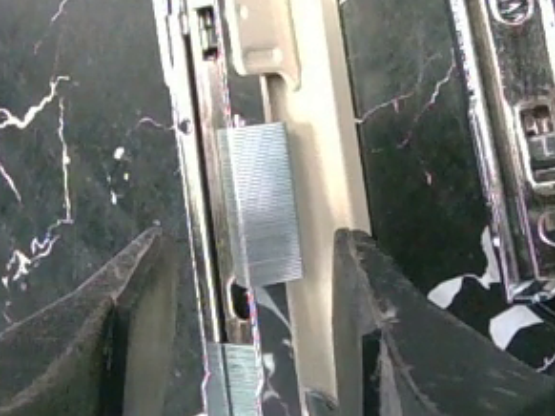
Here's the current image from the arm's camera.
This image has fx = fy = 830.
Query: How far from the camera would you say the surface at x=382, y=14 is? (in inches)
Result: around 6.8 inches
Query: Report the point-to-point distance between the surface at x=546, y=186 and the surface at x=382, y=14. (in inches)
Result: around 2.4 inches
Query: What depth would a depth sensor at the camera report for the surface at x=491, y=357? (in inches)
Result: around 3.5 inches
